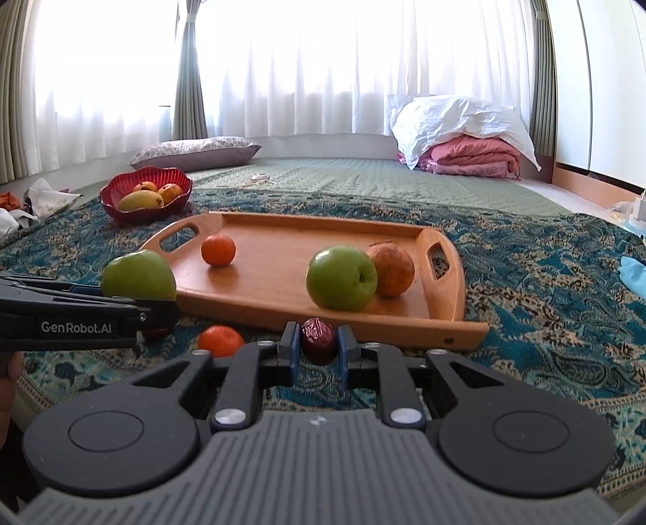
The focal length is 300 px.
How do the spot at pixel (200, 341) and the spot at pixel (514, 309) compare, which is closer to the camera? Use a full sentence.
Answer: Comparing the spot at pixel (200, 341) and the spot at pixel (514, 309), the smaller distance from the camera belongs to the spot at pixel (200, 341).
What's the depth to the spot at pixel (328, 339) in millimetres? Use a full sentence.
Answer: The estimated depth of the spot at pixel (328, 339) from the camera is 121 mm.
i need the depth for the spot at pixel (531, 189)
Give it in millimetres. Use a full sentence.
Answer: From where the picture was taken, the spot at pixel (531, 189) is about 1033 mm away.
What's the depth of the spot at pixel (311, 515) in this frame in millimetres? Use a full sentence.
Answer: The distance between the lens and the spot at pixel (311, 515) is 32 mm.
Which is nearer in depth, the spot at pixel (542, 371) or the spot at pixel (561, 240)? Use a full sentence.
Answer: In the depth comparison of the spot at pixel (542, 371) and the spot at pixel (561, 240), the closer one is the spot at pixel (542, 371).
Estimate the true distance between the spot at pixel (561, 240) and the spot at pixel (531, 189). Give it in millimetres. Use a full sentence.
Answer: A string stretched from the spot at pixel (561, 240) to the spot at pixel (531, 189) would measure 768 mm.
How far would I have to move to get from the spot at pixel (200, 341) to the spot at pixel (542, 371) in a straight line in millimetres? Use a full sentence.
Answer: The 3D distance between the spot at pixel (200, 341) and the spot at pixel (542, 371) comes to 257 mm.
